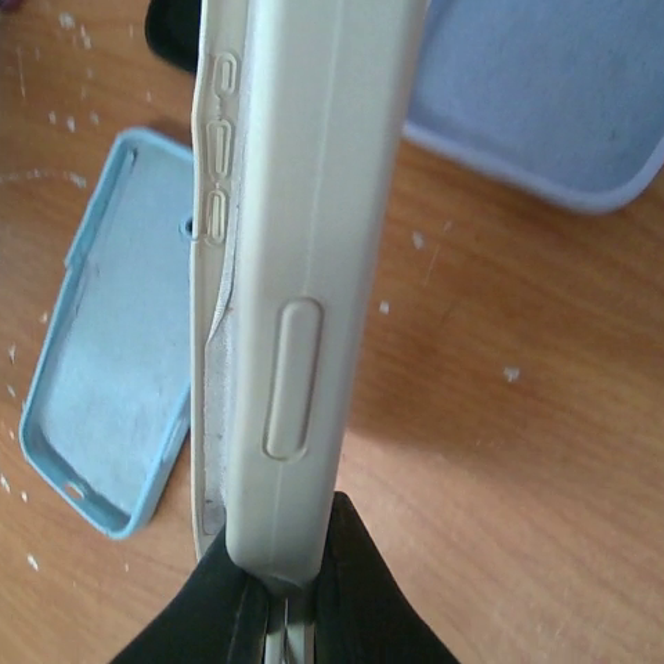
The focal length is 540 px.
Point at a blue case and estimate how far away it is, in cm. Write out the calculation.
Location: (103, 429)
Endpoints: (80, 512), (182, 147)
Apparent span = sqrt((182 - 80)**2 + (512 - 147)**2) = 379 px
Real span ~ 15.3 cm
Depth = focal length * real span / apparent span = 540 * 15.3 / 379 = 21.8 cm
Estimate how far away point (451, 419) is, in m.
0.164
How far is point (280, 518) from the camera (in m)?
0.061
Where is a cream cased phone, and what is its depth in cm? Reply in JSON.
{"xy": [306, 79], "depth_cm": 4.3}
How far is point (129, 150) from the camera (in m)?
0.210
